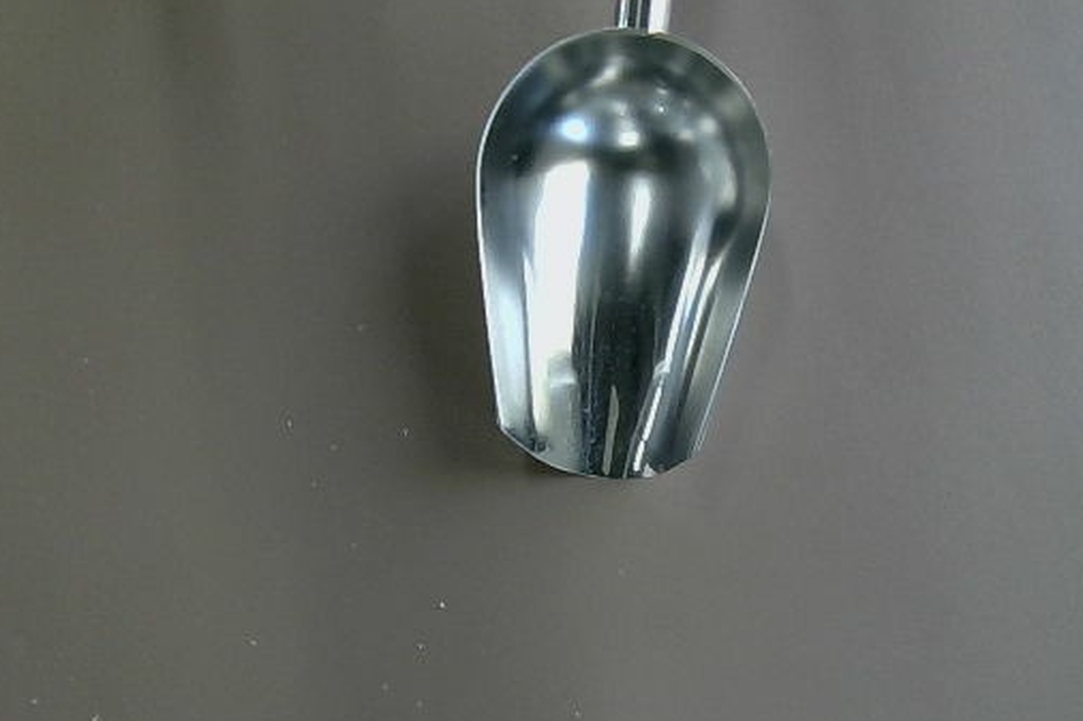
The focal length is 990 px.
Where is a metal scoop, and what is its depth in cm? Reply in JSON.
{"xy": [623, 159], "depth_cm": 33.9}
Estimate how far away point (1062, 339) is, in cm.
35.0
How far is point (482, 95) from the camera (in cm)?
37.1
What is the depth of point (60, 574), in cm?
36.4
